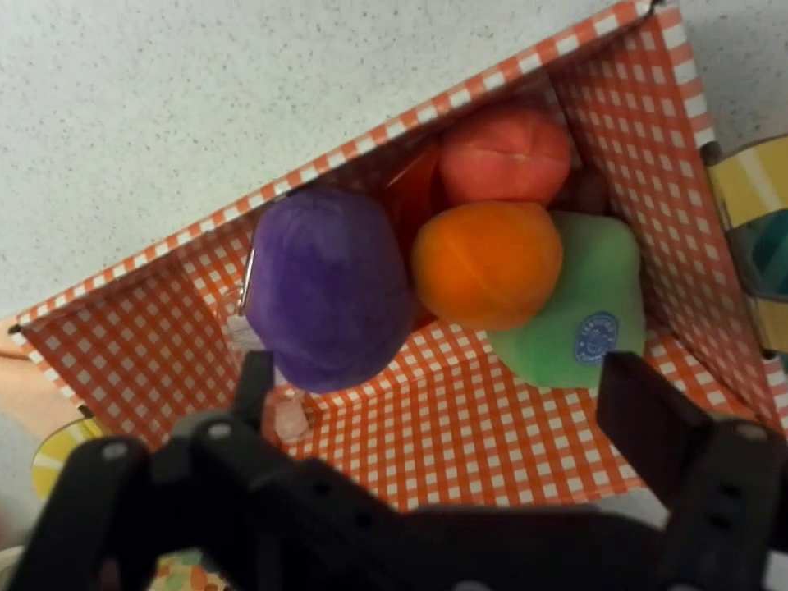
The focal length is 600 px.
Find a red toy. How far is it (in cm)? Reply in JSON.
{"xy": [506, 157], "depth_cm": 22.5}
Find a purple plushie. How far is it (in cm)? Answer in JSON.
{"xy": [329, 286], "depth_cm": 20.1}
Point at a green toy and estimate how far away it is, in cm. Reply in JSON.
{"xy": [566, 303], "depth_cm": 25.3}
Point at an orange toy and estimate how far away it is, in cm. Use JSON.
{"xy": [487, 263], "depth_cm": 21.6}
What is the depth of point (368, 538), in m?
0.082
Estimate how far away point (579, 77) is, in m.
0.232
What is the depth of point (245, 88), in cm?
29.0
